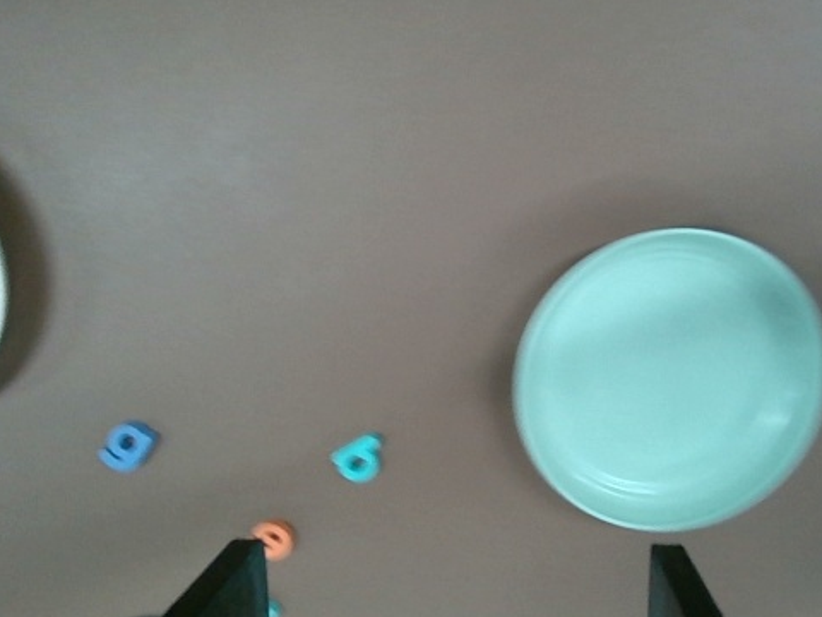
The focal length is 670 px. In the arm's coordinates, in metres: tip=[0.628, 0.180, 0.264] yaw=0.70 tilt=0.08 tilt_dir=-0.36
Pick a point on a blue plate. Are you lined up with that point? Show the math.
Blue plate: pixel (672, 365)
Where the gripper would land: (469, 333)
Gap right in the image ≈ 0.132 m
Gap up in the image ≈ -0.023 m
Image right, in the arm's axes = (cos(yaw), sin(yaw)) = (cos(0.70), sin(0.70)) = (0.765, 0.644)
Image up, in the arm's axes = (-sin(yaw), cos(yaw)) = (-0.644, 0.765)
Move = gap right × image right + gap up × image up = 0.132 × (0.765, 0.644) + (-0.023) × (-0.644, 0.765) = (0.116, 0.067) m
Goal = tip + move = (0.628, 0.180) + (0.116, 0.067) = (0.744, 0.247) m
Distance to move = √(0.116² + 0.067²) = 0.134 m
Lined up (within 0.02 m)? 0.134 ≥ 0.02, so no
